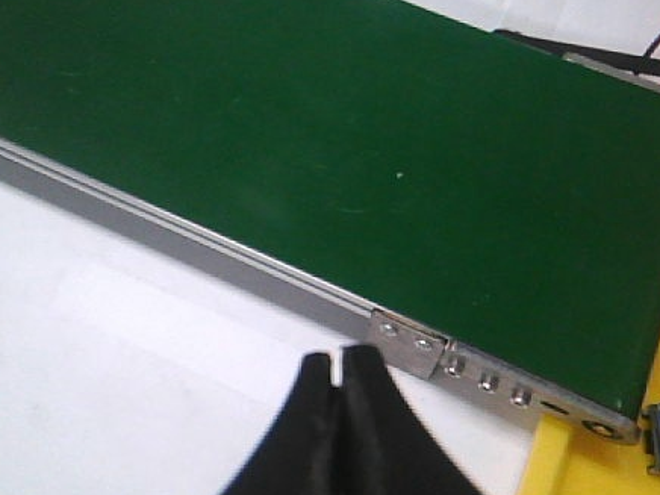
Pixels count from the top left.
The green conveyor belt seen at (280, 87) sits thirty-four centimetres from the camera.
The point at (548, 9) is at a depth of forty-four centimetres.
The point at (233, 56) sits thirty-five centimetres from the camera.
Comparing the point at (557, 200) with the point at (191, 353), the object at greater depth is the point at (191, 353).
Along the camera's viewing axis, the point at (168, 37) is thirty-five centimetres out.
Measured from the camera, the point at (256, 424) is thirty-six centimetres away.
The distance between the lens and the point at (61, 394) is thirty-seven centimetres.
From the green conveyor belt seen at (280, 87) to the point at (548, 9) it is twenty centimetres.
